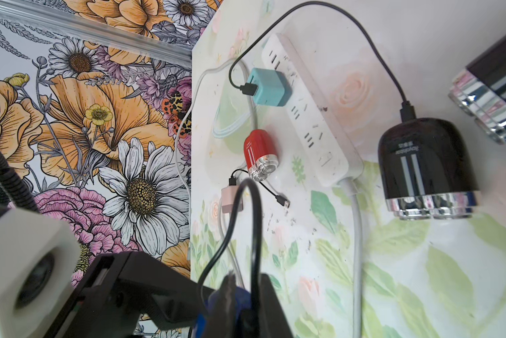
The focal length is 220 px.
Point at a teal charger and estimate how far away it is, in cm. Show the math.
Location: (268, 87)
Edges: (267, 105), (271, 69)
Apparent size = √((271 - 267)² + (105 - 69)²) = 36 px
Actual size ≈ 4.4 cm
Distance from the camera = focal length · actual size / apparent size = 220 · 4.4 / 36 = 26.9 cm
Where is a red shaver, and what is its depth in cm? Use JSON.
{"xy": [258, 154], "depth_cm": 33.2}
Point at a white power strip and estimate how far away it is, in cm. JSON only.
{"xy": [309, 115], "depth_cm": 26.1}
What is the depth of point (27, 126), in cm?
57.5
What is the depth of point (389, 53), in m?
0.21
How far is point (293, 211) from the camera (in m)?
0.31
